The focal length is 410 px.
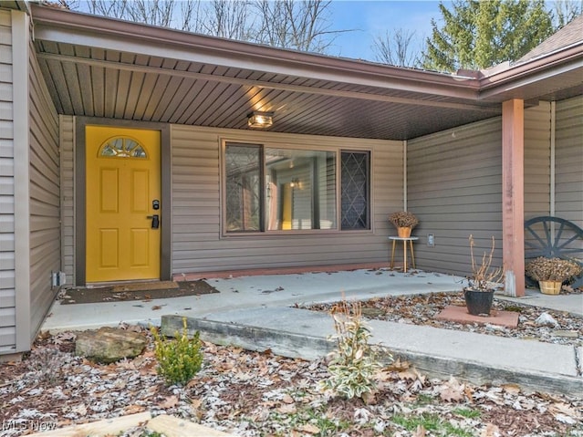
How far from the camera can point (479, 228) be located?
561 cm

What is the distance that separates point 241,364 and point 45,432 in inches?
47.3

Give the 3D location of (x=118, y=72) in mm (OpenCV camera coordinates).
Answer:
(-1545, -1301, 3633)

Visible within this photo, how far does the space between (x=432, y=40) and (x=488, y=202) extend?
11.7 meters

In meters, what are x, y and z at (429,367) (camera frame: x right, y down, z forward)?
(0.81, 0.88, 2.40)

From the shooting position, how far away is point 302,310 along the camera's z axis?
3592 mm

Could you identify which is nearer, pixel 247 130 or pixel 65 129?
pixel 65 129

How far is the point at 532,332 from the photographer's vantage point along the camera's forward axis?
326 centimetres

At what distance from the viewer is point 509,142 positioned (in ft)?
14.8

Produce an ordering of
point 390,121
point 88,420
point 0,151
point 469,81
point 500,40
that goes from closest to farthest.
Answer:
1. point 88,420
2. point 0,151
3. point 469,81
4. point 390,121
5. point 500,40

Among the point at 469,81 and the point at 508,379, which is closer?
the point at 508,379

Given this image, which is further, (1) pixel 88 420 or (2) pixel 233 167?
(2) pixel 233 167

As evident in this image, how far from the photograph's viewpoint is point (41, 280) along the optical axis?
3.36m

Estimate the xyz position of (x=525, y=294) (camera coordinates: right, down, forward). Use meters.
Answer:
(2.66, 0.86, 4.64)

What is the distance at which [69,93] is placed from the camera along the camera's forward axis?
422 cm

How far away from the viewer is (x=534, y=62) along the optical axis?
383 cm

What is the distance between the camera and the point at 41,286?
334 cm

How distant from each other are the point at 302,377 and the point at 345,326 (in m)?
0.54

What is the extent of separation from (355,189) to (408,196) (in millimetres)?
952

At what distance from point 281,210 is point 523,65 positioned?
146 inches

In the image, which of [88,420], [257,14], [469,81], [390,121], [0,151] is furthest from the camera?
[257,14]

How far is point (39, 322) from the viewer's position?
3181 millimetres

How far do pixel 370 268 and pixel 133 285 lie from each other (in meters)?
3.66
